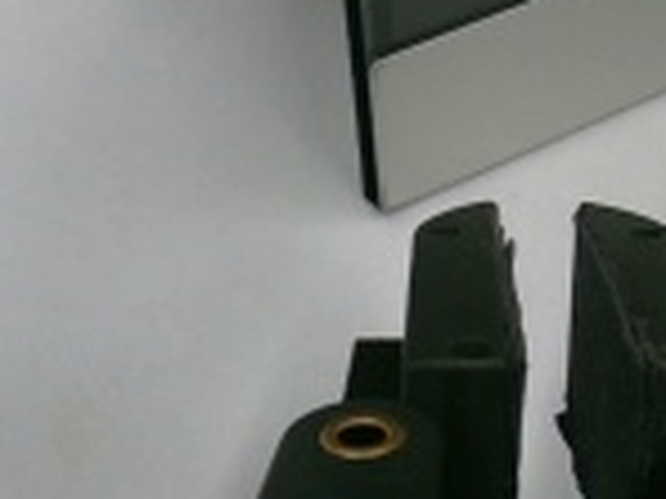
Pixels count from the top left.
1. In the actual world, the surface at (465, 379) is how far from the surface at (636, 474) (centimeters)? Leave out the unit.
1.6
2. Tell me how far into the scene the surface at (393, 429) sits, measured from the camera. I need it in centimeters. Leave out the unit.
7.5
3. Camera-wise, the surface at (434, 87) or the surface at (636, 474), which is closer?
surface at (636, 474)
